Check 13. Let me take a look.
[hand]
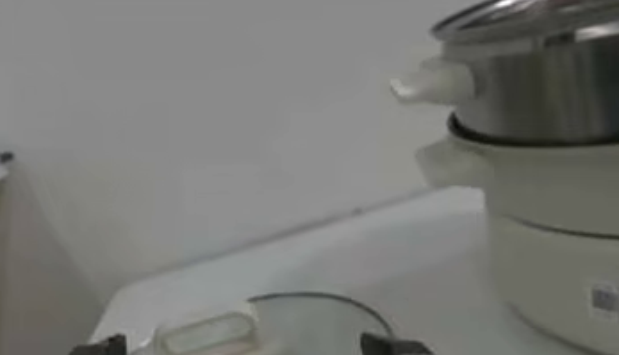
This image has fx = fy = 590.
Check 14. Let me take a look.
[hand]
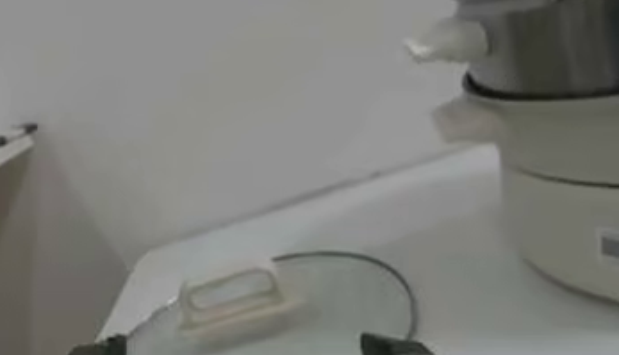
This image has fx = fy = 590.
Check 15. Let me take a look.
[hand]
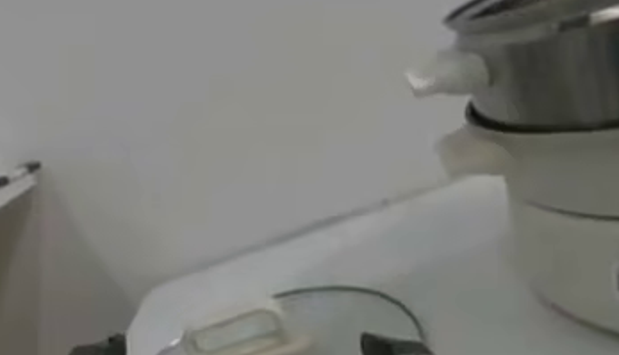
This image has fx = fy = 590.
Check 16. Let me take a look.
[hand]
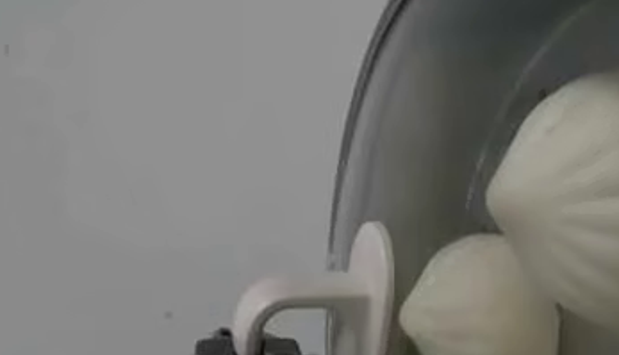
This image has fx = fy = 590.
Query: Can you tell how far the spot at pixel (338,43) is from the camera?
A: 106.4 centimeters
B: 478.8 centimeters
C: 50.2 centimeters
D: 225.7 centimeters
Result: C
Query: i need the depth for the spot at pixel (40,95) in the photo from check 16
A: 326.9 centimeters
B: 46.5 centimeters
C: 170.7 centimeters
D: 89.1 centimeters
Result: B
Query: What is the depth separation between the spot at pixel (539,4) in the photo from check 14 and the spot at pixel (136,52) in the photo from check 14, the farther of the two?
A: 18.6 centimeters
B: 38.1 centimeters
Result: B
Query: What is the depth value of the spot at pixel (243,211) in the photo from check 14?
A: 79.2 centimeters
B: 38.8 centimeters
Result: A
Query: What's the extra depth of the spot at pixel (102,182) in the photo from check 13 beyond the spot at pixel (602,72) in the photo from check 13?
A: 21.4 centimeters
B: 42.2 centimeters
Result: B
